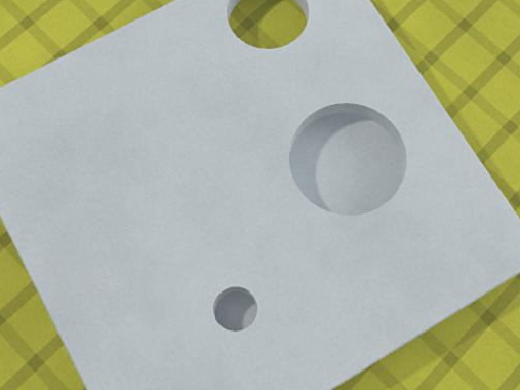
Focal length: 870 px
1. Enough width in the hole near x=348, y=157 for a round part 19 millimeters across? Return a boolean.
True
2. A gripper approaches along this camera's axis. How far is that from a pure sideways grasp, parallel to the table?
Roughly 75 degrees.
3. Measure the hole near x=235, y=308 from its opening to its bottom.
Roughly 10 millimeters.
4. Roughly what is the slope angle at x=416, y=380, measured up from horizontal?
Roughly 0 degrees.
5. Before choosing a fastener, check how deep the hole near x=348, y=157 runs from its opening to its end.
Roughly 10 millimeters.
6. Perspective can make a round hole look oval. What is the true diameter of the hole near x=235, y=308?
Roughly 14 millimeters.
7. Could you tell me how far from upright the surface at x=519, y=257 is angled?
Roughly 90 degrees.
